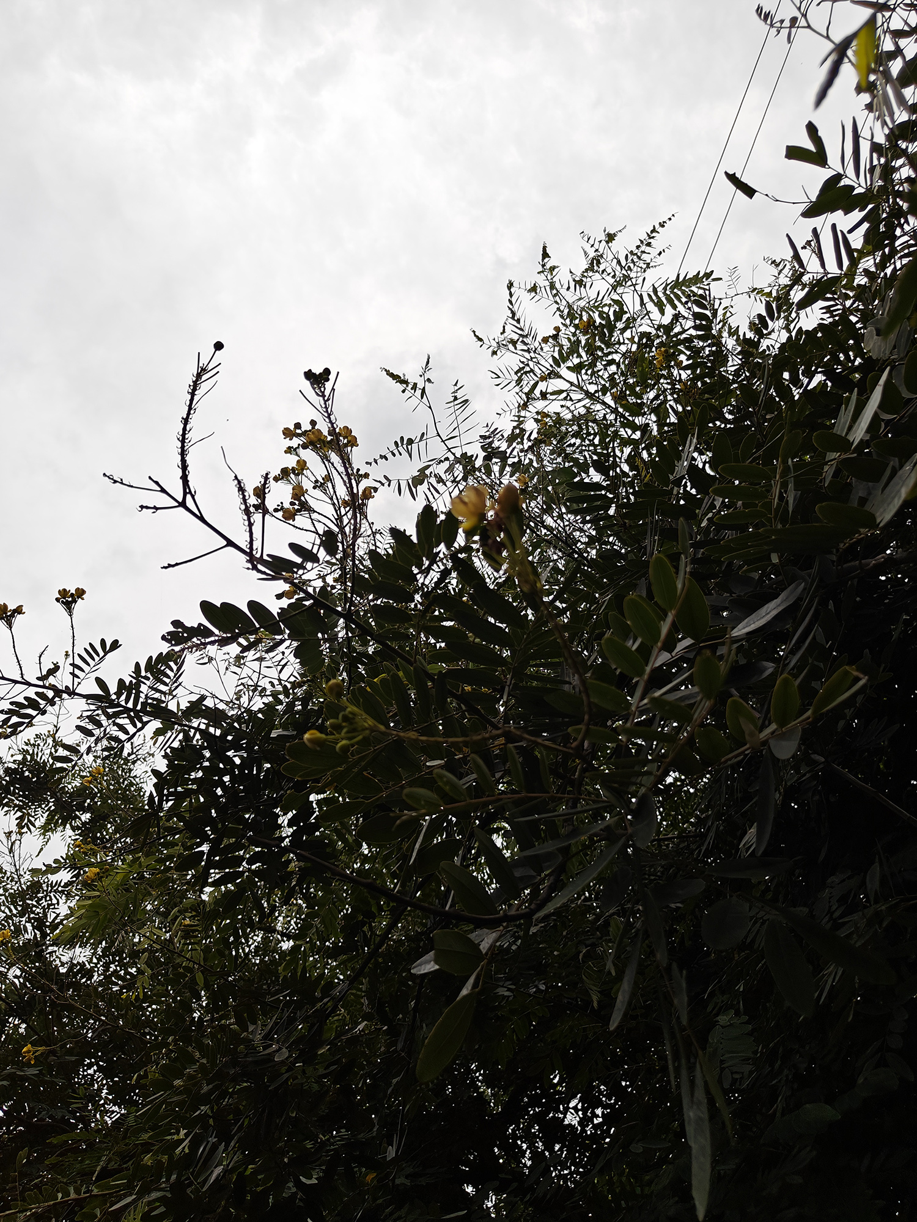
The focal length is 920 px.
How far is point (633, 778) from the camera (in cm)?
37.8
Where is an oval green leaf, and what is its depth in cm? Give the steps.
Pixel: (446, 1037)
Edges: (420, 1080), (475, 988)
Size in the image = sqrt((475 - 420)**2 + (1080 - 988)**2) = 107 px
True size ~ 4.0 cm
Distance = focal length * true size / size in the image = 920 * 4.0 / 107 = 34.4 cm
